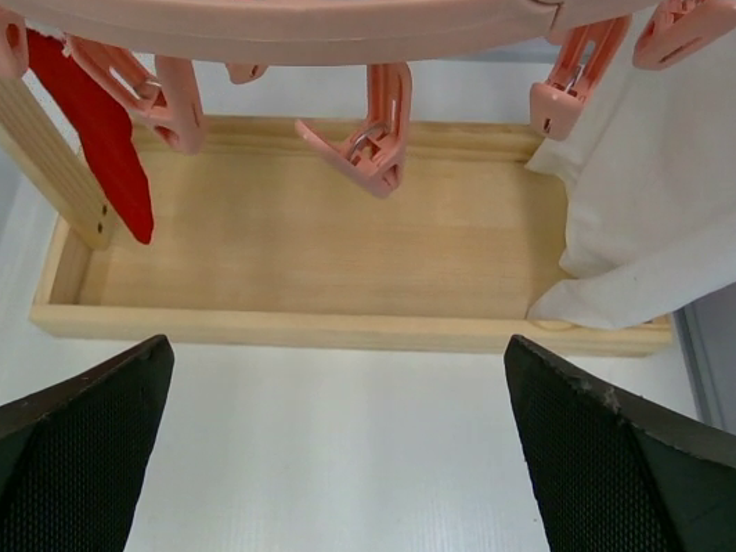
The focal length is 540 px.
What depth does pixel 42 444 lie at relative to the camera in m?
0.08

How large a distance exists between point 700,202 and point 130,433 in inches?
15.26

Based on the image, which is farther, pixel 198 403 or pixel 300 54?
pixel 198 403

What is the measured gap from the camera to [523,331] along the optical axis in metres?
0.48

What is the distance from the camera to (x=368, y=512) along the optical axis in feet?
1.50

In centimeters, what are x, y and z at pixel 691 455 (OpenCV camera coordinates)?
(4.4, 2.5, 7.5)

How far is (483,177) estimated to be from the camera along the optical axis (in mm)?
600

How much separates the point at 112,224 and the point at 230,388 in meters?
0.22

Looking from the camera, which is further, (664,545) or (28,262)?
(28,262)

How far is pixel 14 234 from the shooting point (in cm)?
55.5

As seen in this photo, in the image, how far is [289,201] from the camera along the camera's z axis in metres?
0.58

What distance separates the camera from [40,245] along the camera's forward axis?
0.55 meters

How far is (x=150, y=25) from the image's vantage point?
0.406 feet

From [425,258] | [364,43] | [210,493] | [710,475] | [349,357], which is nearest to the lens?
[710,475]

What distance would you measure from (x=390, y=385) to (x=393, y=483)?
0.281 ft

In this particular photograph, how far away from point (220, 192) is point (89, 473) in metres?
0.51

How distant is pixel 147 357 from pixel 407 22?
0.10 meters

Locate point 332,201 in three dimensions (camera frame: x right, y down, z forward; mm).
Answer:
(-38, -80, 580)

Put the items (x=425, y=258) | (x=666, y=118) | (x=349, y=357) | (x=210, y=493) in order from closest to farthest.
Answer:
(x=666, y=118) → (x=210, y=493) → (x=349, y=357) → (x=425, y=258)

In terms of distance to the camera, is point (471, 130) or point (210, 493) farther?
point (471, 130)

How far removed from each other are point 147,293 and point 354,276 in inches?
8.12

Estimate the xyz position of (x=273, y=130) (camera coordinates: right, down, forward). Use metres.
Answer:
(-0.101, -0.154, 0.570)

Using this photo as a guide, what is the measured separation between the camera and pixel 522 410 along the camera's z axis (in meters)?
0.14
